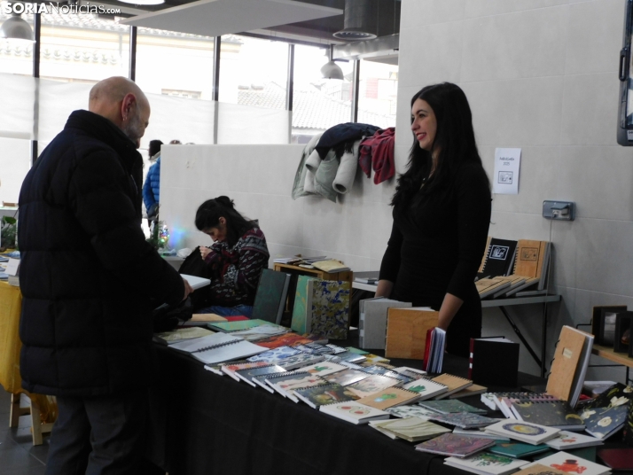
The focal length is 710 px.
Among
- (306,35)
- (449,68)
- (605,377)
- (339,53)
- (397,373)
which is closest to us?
(397,373)

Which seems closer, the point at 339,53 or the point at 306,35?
the point at 339,53

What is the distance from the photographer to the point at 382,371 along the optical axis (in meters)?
1.97

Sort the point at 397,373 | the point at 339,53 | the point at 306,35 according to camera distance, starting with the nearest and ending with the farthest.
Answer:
the point at 397,373
the point at 339,53
the point at 306,35

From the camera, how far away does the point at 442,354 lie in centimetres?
199

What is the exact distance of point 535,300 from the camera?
3.52 metres

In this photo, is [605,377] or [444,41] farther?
[444,41]

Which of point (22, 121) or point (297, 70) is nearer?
point (22, 121)

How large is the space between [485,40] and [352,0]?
3469 mm

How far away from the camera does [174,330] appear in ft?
8.23

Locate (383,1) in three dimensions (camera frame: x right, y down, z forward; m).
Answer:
(0.70, -2.47, 7.39)

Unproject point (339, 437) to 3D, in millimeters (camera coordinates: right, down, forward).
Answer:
(53, 450, 1594)

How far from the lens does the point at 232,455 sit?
6.38ft

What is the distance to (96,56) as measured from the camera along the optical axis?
9344 millimetres

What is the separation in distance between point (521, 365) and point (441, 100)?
6.37 feet

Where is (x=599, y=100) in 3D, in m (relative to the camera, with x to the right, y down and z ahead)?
(1.34, -0.65, 3.35)

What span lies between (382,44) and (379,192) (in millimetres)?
3531

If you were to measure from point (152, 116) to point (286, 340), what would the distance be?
7.69m

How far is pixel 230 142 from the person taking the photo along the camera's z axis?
10180 millimetres

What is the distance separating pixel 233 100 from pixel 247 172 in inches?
197

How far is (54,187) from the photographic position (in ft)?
6.12

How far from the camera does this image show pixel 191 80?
998 cm

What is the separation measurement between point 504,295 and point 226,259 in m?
1.49
